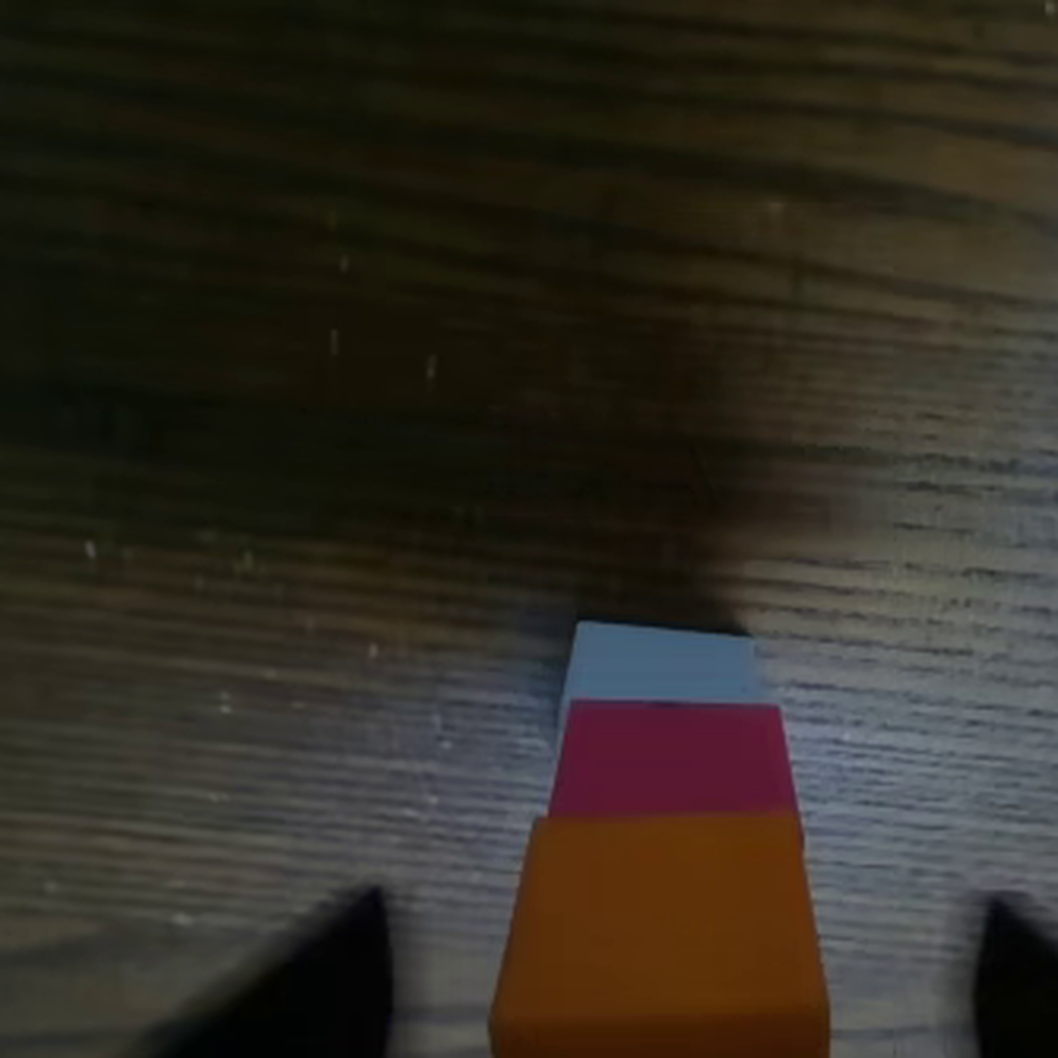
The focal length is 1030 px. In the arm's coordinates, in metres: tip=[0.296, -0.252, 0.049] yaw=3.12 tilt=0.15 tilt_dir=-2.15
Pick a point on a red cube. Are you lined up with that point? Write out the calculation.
Red cube: pixel (676, 761)
Going straight down, the gripper lands at: (670, 953)
Offset right in the picture ≈ 0.001 m
Offset up in the picture ≈ 0.013 m
Picture right, in the arm's axes = (cos(yaw), sin(yaw)) = (cos(3.12), sin(3.12)) = (-1.000, 0.022)
Picture up, in the arm's axes = (-sin(yaw), cos(yaw)) = (-0.022, -1.000)
Move = offset right × picture right + offset up × picture up = 0.001 × (-1.000, 0.022) + 0.013 × (-0.022, -1.000) = (-0.001, -0.013) m
Target = tip + move = (0.296, -0.252) + (-0.001, -0.013) = (0.295, -0.265) m
Length of the move = √((-0.001)² + (-0.013)²) = 0.013 m
Lined up (within 0.02 m)? 0.013 < 0.02, so yes
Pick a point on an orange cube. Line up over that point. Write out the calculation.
Orange cube: pixel (663, 970)
Going straight down, the gripper lands at: (670, 953)
Offset right in the picture ≈ -0.001 m
Offset up in the picture ≈ 0.011 m
Picture right, in the arm's axes = (cos(yaw), sin(yaw)) = (cos(3.12), sin(3.12)) = (-1.000, 0.022)
Picture up, in the arm's axes = (-sin(yaw), cos(yaw)) = (-0.022, -1.000)
Move = offset right × picture right + offset up × picture up = -0.001 × (-1.000, 0.022) + 0.011 × (-0.022, -1.000) = (0.001, -0.011) m
Target = tip + move = (0.296, -0.252) + (0.001, -0.011) = (0.297, -0.263) m
Length of the move = √(0.001² + (-0.011)²) = 0.011 m
Lined up before the move (within 0.02 m)? 0.011 < 0.02, so yes
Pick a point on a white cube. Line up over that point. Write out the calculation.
White cube: pixel (663, 663)
Going straight down, the gripper lands at: (670, 953)
Offset right in the picture ≈ 0.000 m
Offset up in the picture ≈ 0.009 m
Picture right, in the arm's axes = (cos(yaw), sin(yaw)) = (cos(3.12), sin(3.12)) = (-1.000, 0.022)
Picture up, in the arm's axes = (-sin(yaw), cos(yaw)) = (-0.022, -1.000)
Move = offset right × picture right + offset up × picture up = 0.000 × (-1.000, 0.022) + 0.009 × (-0.022, -1.000) = (0.000, -0.009) m
Target = tip + move = (0.296, -0.252) + (0.000, -0.009) = (0.296, -0.261) m
Length of the move = √(0.000² + (-0.009)²) = 0.009 m
Lined up before the move (within 0.02 m)? 0.009 < 0.02, so yes
